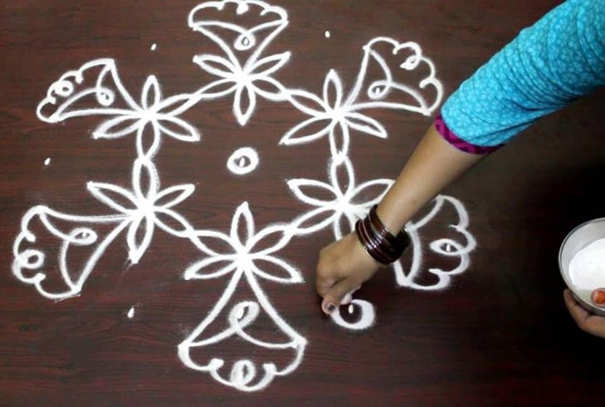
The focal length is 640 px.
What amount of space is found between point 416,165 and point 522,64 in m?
0.14

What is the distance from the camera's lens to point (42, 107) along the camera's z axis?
0.94m

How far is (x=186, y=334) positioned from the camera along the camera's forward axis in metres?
0.76

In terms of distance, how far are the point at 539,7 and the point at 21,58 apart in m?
0.82

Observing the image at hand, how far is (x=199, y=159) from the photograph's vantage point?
0.89m

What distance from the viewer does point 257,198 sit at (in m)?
0.86

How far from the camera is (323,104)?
3.09 feet

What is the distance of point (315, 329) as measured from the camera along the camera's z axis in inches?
30.3

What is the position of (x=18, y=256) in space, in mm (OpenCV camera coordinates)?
(-359, 67, 815)

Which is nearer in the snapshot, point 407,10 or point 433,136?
point 433,136

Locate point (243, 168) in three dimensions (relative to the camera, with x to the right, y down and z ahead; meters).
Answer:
(-0.08, -0.05, 0.88)

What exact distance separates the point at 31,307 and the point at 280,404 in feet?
1.06

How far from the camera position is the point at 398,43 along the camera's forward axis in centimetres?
100

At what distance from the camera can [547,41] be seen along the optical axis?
0.55 meters

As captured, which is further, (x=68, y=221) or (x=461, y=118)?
(x=68, y=221)

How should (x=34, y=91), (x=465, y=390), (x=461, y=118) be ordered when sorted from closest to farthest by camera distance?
(x=461, y=118), (x=465, y=390), (x=34, y=91)

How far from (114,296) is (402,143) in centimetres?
44

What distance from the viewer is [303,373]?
74cm

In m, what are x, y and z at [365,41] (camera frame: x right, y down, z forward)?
(0.10, -0.25, 1.00)

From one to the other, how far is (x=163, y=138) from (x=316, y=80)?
24 cm

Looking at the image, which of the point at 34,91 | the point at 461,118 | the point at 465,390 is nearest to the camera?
the point at 461,118

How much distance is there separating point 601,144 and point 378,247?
428 mm
